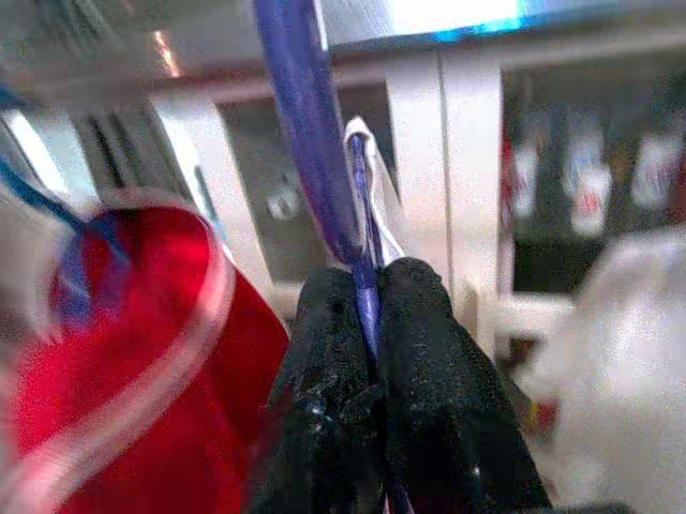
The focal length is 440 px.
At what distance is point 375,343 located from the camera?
0.075 m

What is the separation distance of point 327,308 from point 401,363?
0.066 feet

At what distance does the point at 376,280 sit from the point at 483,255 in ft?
1.932

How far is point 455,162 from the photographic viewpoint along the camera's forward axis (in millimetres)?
553

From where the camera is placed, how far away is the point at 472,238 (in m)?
0.622

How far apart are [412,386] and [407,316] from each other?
1.4 cm

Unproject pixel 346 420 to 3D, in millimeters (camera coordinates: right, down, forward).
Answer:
(0, 24, 61)

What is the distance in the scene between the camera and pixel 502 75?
49.3cm

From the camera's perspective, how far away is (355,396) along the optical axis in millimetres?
64

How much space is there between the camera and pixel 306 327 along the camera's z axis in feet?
0.246

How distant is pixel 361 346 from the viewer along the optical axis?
0.073m

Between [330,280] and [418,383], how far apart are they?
0.034 m

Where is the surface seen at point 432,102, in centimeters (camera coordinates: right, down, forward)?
(10.4, -17.5, 50.6)

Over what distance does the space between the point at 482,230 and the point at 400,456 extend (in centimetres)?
59.3

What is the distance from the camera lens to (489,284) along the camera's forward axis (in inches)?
26.32

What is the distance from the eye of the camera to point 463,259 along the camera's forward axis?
2.111 ft

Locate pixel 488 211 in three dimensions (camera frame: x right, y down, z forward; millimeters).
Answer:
(203, -57, 607)
